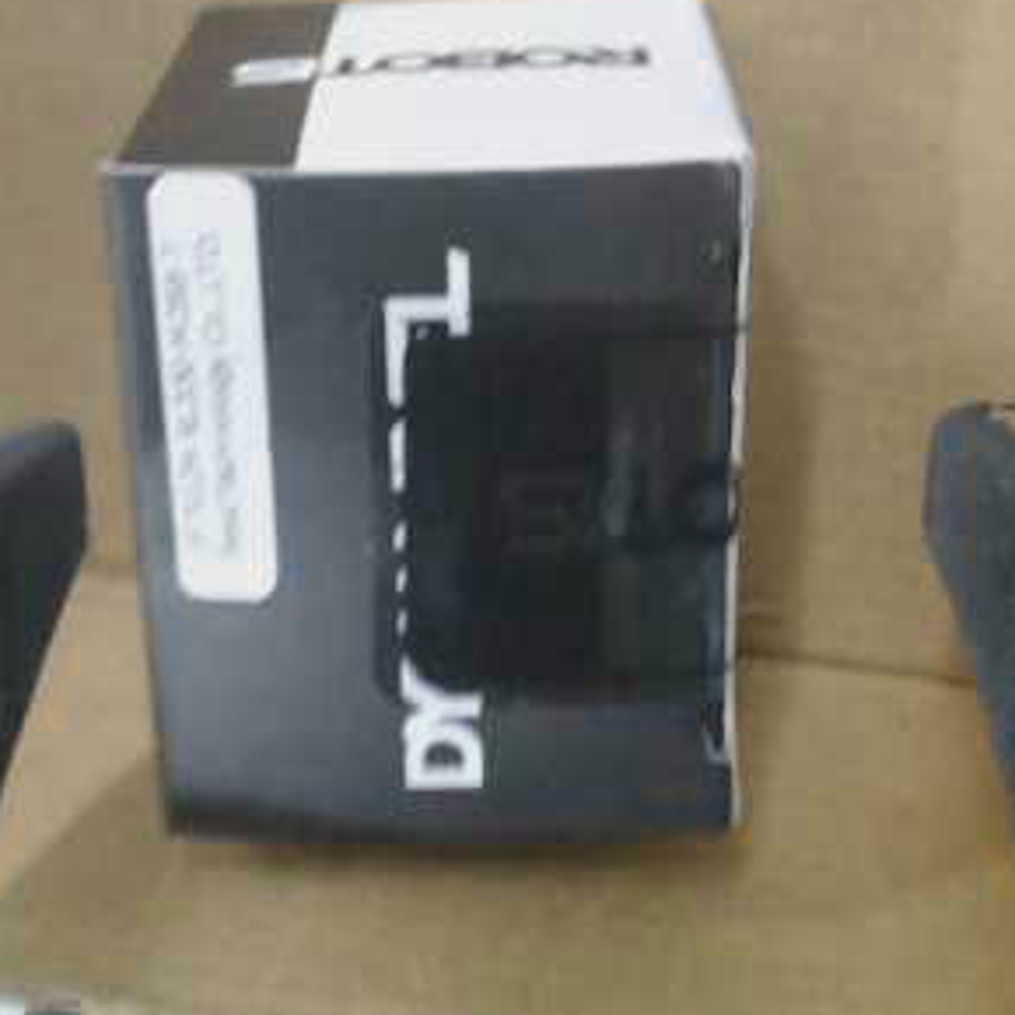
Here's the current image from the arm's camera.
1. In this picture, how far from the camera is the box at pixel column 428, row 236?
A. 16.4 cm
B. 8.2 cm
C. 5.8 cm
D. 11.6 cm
A
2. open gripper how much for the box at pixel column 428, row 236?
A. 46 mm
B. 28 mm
A
